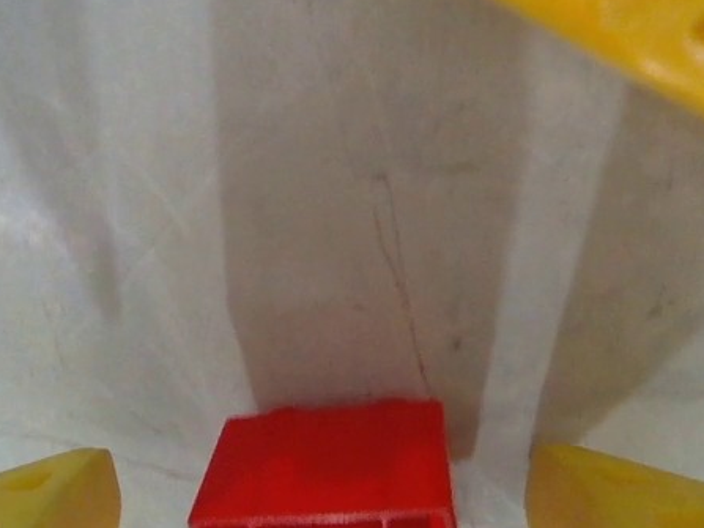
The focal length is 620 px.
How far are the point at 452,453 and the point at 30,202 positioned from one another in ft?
0.236

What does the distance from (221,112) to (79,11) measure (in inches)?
0.81

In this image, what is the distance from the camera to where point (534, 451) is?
0.094m

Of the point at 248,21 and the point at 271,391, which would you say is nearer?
the point at 248,21

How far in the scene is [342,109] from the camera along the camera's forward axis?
7.5 cm

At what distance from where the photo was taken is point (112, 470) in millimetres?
91

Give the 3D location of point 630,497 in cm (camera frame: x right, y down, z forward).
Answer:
(3.3, 2.7, 7.5)

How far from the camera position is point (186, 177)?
80 millimetres

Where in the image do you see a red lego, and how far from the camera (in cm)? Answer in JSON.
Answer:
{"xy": [331, 513], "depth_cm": 7.3}

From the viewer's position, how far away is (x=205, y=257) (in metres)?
0.085

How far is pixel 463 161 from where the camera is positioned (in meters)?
0.077

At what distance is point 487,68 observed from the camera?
0.072m

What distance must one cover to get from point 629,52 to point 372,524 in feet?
0.207

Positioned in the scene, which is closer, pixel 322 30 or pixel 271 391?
pixel 322 30

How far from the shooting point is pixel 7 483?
76 millimetres

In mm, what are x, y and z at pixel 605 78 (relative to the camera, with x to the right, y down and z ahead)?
(29, -21, 71)

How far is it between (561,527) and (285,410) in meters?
0.041
